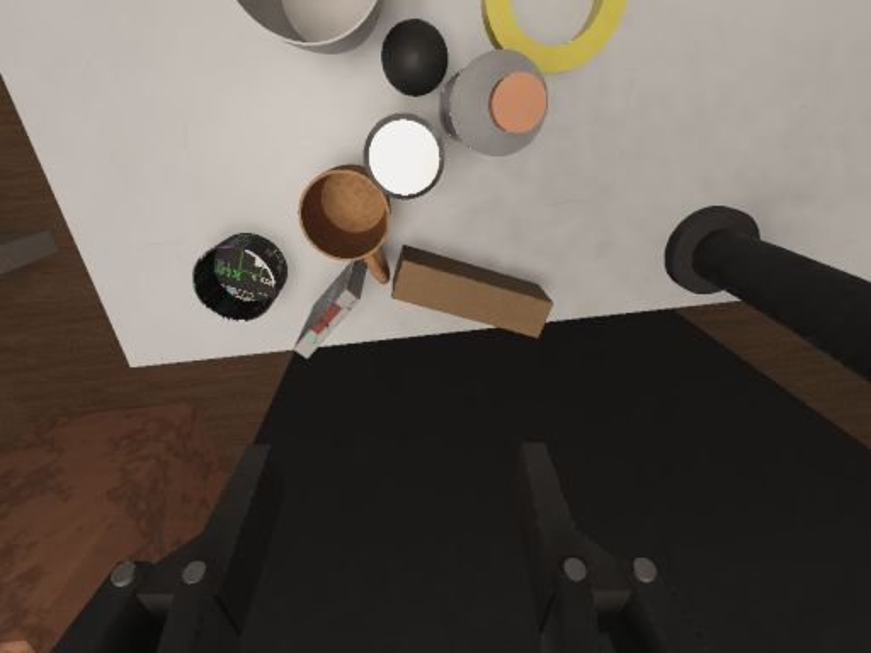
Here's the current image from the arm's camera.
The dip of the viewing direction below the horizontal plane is 65 deg.
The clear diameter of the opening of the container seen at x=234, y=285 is 2.7 inches.
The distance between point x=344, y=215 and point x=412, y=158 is 6.1 inches.
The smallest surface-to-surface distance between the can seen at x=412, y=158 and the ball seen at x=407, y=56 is 0.5 inches.
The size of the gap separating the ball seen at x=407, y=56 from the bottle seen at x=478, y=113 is 0.2 inches.
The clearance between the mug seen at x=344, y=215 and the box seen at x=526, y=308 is 0.2 inches.
